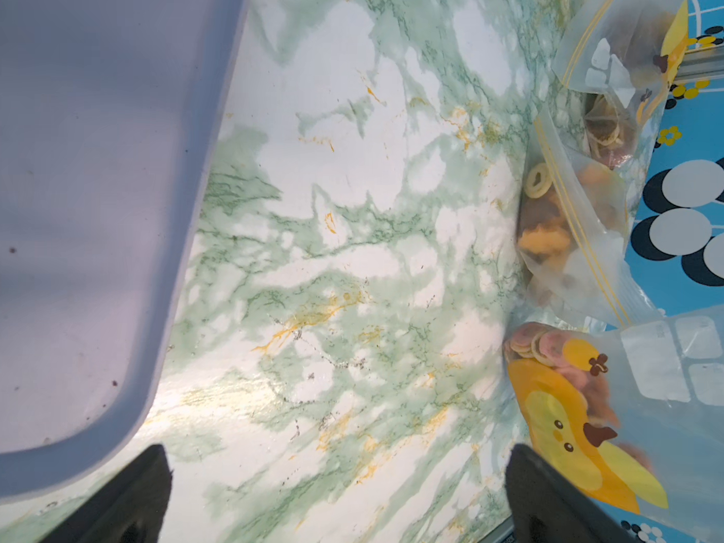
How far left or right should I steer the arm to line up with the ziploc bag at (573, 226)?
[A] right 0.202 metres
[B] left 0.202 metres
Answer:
A
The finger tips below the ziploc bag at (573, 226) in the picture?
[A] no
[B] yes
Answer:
B
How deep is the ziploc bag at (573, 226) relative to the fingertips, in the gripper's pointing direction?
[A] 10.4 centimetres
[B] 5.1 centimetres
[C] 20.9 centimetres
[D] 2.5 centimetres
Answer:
C
